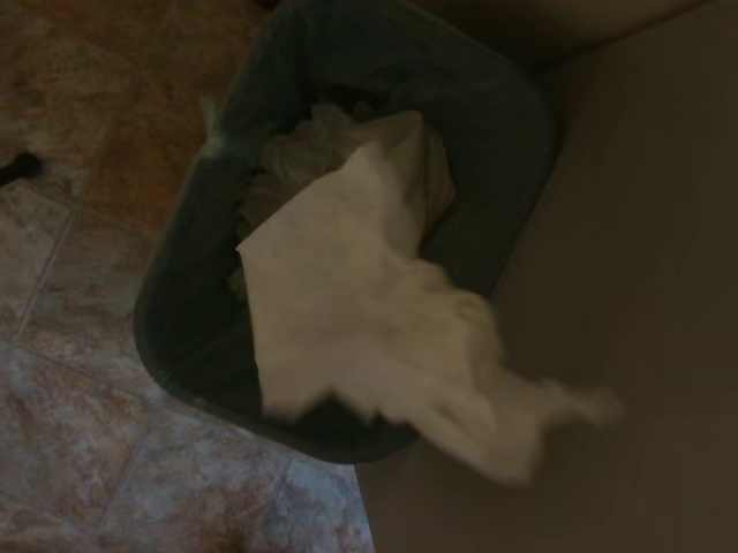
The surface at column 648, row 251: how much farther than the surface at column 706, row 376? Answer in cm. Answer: 8.0 cm.
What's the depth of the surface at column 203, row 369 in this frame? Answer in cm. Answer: 61.2 cm.
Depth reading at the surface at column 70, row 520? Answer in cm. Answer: 98.2 cm.
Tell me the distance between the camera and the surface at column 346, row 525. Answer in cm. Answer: 103.6 cm.
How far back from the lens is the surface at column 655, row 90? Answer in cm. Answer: 48.6 cm.
